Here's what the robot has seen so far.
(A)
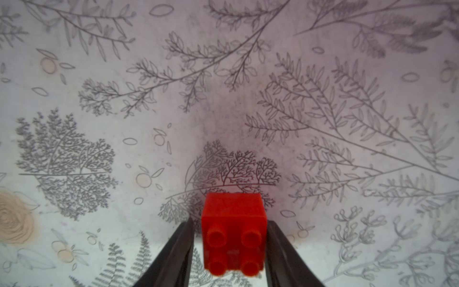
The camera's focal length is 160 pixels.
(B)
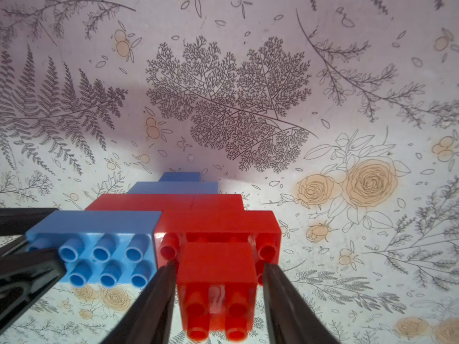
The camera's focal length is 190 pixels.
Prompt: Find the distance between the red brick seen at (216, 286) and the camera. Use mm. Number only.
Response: 78

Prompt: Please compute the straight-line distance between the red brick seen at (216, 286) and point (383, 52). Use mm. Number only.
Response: 163

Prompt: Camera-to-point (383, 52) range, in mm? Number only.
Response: 130

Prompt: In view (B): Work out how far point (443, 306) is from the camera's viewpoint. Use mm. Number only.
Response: 194

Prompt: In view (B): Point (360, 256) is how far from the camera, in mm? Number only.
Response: 182

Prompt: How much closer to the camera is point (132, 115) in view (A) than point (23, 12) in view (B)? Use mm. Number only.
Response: 44

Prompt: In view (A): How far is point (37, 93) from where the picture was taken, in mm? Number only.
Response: 84

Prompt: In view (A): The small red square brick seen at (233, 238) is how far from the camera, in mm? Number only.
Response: 74

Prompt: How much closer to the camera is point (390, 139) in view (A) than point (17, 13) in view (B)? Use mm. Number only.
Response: 46

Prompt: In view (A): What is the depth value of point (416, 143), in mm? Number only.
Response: 85

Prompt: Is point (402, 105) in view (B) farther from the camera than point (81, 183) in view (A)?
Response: yes

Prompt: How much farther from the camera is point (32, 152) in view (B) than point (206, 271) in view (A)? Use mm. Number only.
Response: 58

